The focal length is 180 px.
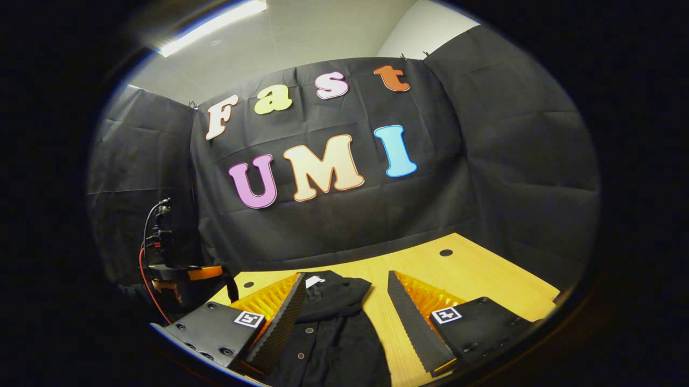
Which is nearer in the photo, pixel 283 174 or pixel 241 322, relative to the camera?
pixel 241 322

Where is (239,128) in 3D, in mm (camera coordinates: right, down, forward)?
(-603, -555, 830)

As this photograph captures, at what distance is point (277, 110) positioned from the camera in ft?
2.673

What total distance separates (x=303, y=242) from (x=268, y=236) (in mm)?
198

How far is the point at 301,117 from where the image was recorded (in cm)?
81.6

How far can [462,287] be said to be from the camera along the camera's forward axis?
0.356 metres

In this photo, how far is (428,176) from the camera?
2.696ft

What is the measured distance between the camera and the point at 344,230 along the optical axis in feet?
2.936

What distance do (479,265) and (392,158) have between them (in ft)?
2.196

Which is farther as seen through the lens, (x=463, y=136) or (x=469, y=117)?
(x=463, y=136)

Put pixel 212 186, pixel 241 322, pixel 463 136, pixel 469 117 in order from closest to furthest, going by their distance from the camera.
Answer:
pixel 241 322 < pixel 469 117 < pixel 463 136 < pixel 212 186

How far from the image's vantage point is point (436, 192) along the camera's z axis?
846mm

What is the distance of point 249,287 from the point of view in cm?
61.2

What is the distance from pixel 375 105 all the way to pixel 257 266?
123.6cm

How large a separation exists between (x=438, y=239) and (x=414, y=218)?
223 mm

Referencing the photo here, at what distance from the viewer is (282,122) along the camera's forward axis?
0.822m

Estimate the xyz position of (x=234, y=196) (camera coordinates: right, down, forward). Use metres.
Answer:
(-0.592, -0.085, 0.873)

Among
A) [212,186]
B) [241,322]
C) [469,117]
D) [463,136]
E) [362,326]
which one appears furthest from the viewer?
[212,186]

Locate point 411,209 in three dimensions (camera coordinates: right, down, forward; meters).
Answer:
(0.371, -0.003, 0.867)

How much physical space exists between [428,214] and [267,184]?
2.867 feet

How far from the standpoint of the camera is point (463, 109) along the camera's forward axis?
65.8 centimetres

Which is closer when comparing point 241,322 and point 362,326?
point 241,322

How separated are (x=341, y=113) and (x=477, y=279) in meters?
0.999
